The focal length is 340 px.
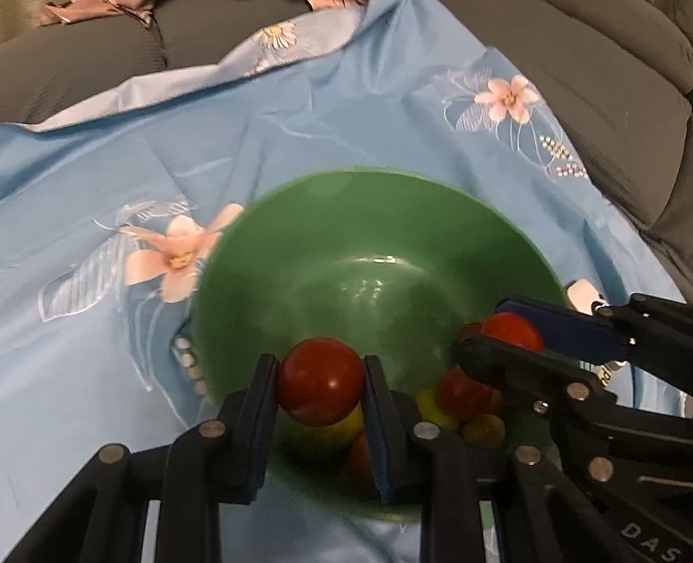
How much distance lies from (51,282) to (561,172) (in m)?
0.621

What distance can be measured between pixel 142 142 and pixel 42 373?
11.79 inches

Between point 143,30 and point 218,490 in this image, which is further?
point 143,30

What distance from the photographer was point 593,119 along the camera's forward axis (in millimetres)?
455

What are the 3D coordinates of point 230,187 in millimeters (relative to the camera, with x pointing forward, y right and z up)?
(293, -107, 87)

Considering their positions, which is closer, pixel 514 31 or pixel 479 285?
pixel 479 285

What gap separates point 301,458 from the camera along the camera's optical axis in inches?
6.07

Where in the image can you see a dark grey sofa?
(627, 83)

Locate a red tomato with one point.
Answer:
[321, 380]

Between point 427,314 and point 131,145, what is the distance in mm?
391

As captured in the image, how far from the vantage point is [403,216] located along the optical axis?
0.793ft

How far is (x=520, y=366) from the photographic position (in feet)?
0.319

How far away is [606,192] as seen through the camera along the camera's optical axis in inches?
19.43

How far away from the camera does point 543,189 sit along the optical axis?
397mm

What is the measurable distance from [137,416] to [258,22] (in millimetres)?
560

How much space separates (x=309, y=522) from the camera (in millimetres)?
132

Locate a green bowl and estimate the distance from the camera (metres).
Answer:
[322, 228], 0.229 metres

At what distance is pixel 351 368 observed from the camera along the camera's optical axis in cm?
10.6

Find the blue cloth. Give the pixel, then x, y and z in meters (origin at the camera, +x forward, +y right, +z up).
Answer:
(73, 194), at (0.280, -0.303, 0.098)

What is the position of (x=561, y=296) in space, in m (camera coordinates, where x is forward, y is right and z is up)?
(0.177, 0.131, -0.009)
